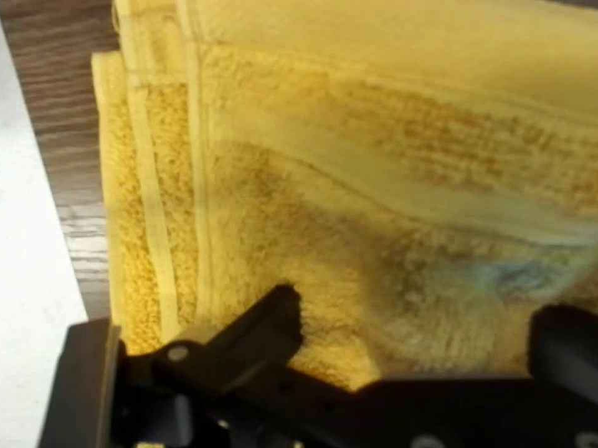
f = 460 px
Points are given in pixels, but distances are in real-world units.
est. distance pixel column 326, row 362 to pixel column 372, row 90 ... 0.083 meters
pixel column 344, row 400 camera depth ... 0.080 meters
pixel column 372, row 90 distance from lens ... 0.121 meters
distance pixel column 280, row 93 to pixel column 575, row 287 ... 0.097 meters
